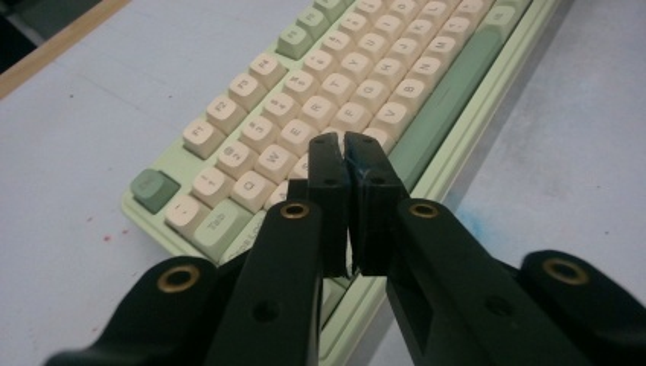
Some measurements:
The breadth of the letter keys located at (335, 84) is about 16 millimeters.
